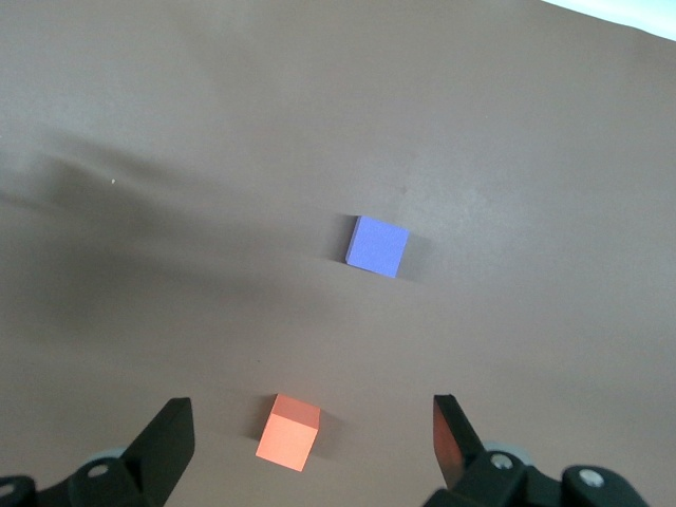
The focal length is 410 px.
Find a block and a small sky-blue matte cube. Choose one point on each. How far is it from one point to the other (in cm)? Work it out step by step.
Block: at (292, 427), depth ≈ 50.7 cm
Small sky-blue matte cube: at (378, 242), depth ≈ 48.4 cm
Gap across the image ≈ 25.2 cm
Depth gap = 50.7 - 48.4 = 2.3 cm
Distance = sqrt(gap across the image^2 + depth gap^2) = sqrt(25.2^2 + 2.3^2) = 25.3 cm
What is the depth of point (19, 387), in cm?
55.3
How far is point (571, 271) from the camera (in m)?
0.550
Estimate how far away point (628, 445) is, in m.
0.575
